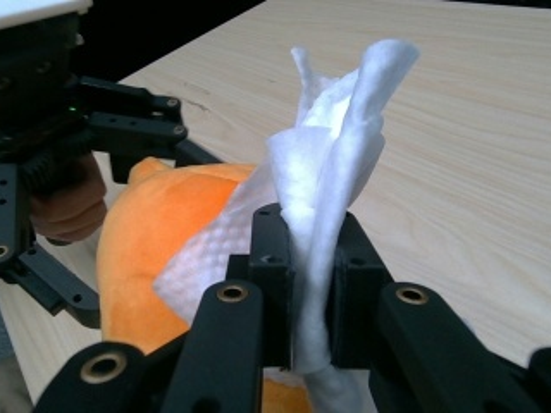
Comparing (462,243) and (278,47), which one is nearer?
(462,243)

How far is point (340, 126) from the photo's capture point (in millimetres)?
99

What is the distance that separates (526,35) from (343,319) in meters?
0.45

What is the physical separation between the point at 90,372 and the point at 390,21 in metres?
0.53

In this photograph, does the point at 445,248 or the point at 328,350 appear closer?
the point at 328,350

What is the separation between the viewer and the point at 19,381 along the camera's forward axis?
1.073ft

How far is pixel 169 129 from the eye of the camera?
20.1 cm

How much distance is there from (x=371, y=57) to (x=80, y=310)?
0.438ft

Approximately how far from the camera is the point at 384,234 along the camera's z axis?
0.839ft

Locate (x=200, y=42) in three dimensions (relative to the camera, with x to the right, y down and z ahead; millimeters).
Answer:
(-117, -256, 578)

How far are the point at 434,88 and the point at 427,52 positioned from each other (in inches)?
2.97

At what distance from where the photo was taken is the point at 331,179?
91 mm

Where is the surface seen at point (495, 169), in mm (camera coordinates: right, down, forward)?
(159, -27, 276)

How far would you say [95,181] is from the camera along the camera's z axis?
21.5 cm

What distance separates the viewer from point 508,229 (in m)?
0.24

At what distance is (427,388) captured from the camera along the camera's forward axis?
5.0cm

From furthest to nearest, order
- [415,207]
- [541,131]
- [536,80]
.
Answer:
[536,80] > [541,131] > [415,207]
